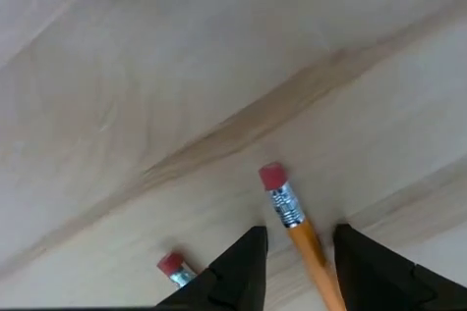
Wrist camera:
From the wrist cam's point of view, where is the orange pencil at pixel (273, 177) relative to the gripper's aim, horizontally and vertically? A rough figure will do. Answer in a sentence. To aim the arm at the orange pencil at pixel (273, 177), jog it 0.01 meters to the left and 0.02 meters up.
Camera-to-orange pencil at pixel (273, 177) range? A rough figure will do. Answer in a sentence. Relative to the camera, the orange pencil at pixel (273, 177) sits at a depth of 0.10 meters.
